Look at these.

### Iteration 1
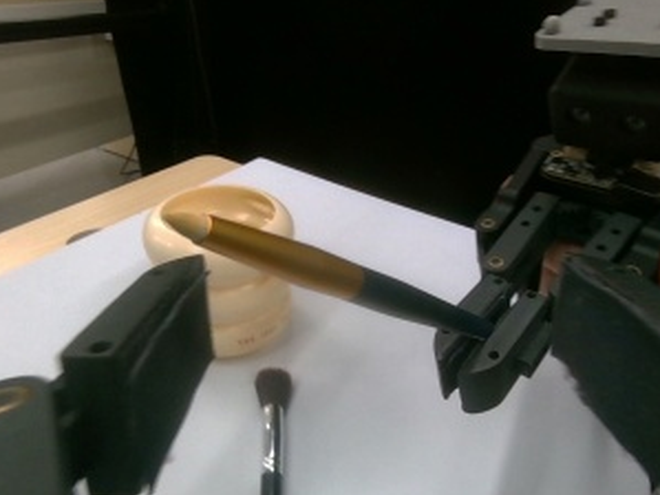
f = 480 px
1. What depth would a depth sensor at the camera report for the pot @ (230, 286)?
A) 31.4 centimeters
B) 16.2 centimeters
A

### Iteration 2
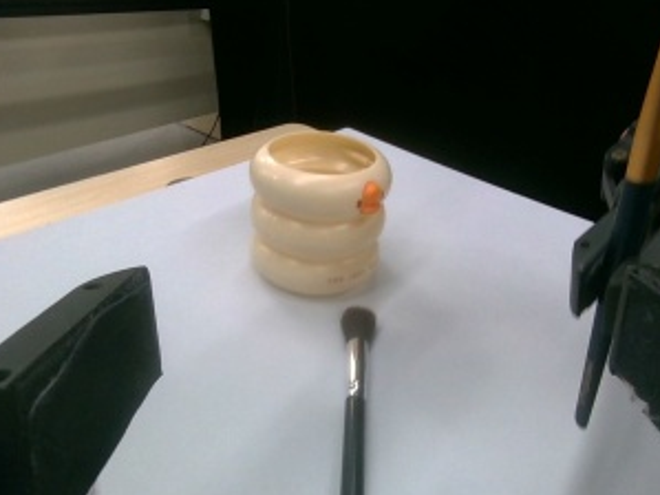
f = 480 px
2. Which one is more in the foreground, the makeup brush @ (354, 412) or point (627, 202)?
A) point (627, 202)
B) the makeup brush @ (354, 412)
A
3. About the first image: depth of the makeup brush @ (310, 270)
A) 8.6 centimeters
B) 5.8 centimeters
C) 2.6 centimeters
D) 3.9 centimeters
A
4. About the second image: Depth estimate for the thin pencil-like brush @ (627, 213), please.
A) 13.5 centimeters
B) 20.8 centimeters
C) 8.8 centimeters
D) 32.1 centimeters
A

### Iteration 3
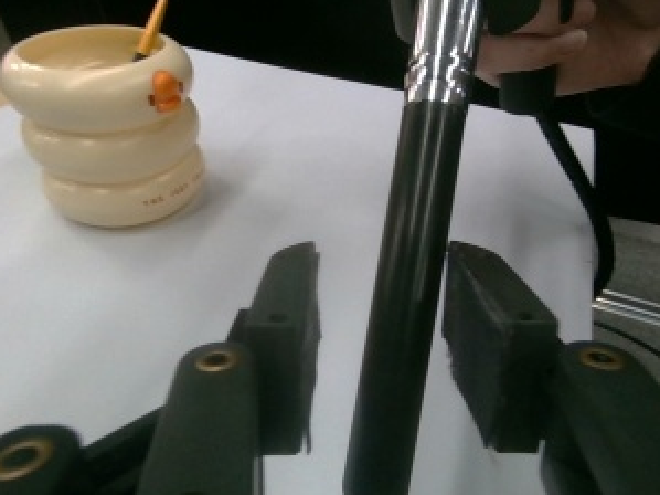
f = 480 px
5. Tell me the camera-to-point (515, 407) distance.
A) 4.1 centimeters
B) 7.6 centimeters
B

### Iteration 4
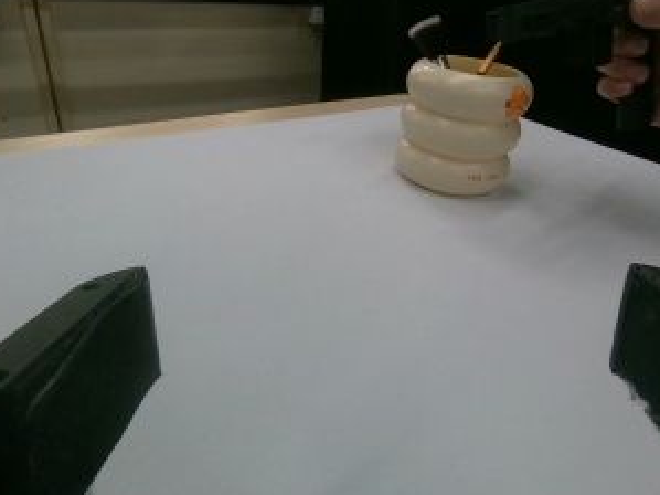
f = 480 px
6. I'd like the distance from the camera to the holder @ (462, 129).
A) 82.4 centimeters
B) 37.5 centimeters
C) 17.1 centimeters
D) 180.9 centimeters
B
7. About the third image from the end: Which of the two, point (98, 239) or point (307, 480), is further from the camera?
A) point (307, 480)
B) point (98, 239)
B
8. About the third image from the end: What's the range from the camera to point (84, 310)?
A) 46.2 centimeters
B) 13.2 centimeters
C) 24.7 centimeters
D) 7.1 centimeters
D
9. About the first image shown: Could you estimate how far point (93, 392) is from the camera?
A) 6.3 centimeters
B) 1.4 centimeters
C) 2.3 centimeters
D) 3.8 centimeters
A
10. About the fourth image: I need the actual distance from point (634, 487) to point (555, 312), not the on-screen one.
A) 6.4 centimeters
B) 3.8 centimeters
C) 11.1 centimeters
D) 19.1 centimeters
C
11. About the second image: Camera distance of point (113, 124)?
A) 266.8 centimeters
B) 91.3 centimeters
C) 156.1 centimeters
C
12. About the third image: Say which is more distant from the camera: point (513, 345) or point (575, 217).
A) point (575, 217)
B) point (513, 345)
A
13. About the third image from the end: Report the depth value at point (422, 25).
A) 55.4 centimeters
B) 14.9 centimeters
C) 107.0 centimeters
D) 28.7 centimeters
C
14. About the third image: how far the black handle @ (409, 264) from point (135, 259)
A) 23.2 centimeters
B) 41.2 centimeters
A
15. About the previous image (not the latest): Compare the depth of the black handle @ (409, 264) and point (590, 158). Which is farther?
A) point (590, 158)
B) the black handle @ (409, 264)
A
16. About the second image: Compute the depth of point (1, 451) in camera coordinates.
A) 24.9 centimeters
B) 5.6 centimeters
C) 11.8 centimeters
B
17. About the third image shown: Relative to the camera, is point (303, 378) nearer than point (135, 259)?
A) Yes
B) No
A
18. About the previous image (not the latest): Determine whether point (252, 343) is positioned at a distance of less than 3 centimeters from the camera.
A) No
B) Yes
A
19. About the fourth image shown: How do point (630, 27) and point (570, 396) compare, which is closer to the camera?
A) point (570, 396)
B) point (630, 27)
A
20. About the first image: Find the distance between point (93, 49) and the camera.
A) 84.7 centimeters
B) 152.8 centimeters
B
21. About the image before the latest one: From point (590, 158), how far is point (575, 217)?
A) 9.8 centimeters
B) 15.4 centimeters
A
